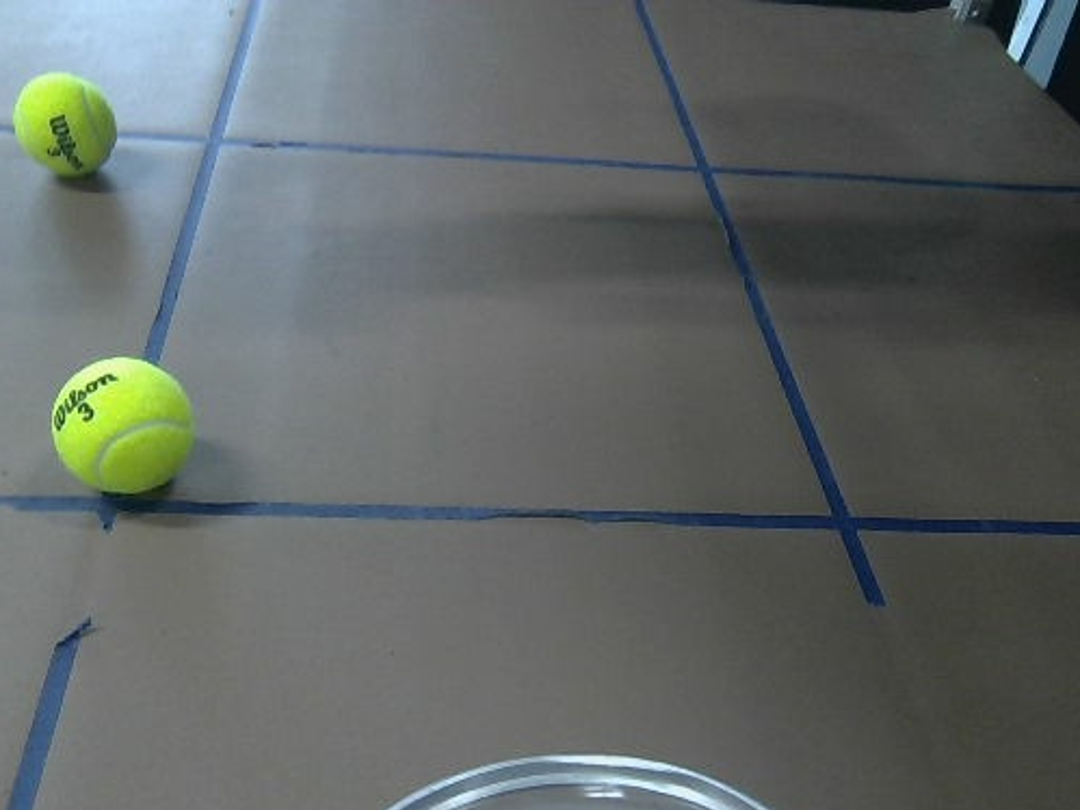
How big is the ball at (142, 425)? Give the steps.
Actual span ≈ 6.6 cm
Opposite edges: (53, 425), (193, 425)
Apparent span = 193 − 53 = 140 px
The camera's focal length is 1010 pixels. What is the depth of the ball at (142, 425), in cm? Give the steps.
Distance = focal length × actual span / apparent span = 1010 × 6.6 / 140 = 47.6 cm
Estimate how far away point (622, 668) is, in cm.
48.0
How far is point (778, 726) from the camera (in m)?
0.465
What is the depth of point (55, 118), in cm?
70.0
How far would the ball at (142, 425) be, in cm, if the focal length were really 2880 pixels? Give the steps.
Distance = focal length × actual span / apparent span = 2880 × 6.6 / 140 = 135.8 cm
